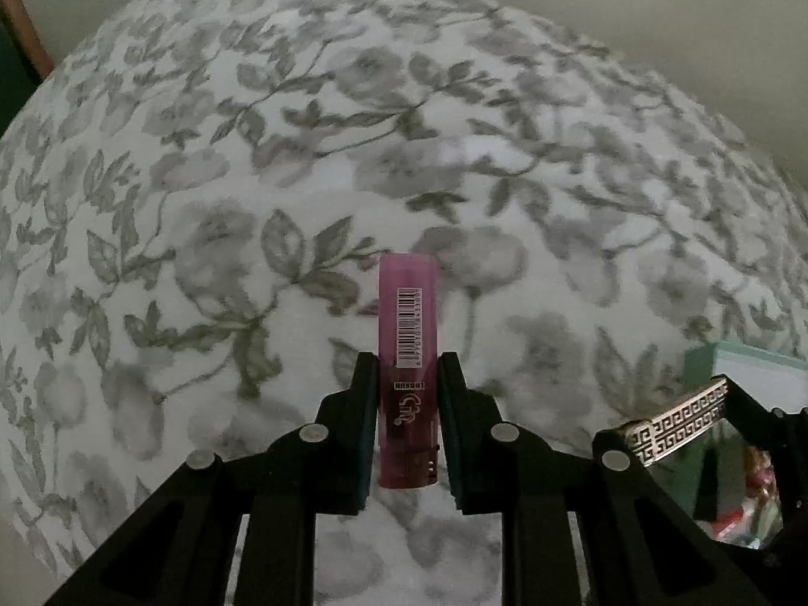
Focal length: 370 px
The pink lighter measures 18 mm across.
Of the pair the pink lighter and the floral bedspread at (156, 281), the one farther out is the floral bedspread.
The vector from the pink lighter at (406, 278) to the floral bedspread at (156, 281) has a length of 174 mm.
